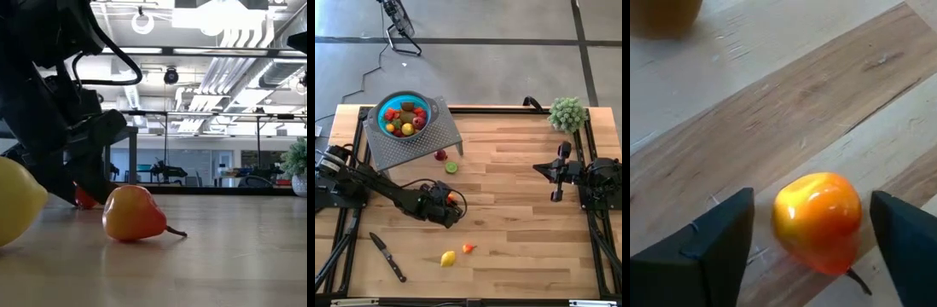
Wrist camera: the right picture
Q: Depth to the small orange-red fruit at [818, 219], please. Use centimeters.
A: The depth is 9 cm.
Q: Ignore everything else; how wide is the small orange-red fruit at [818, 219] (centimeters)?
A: I'd say 3 cm.
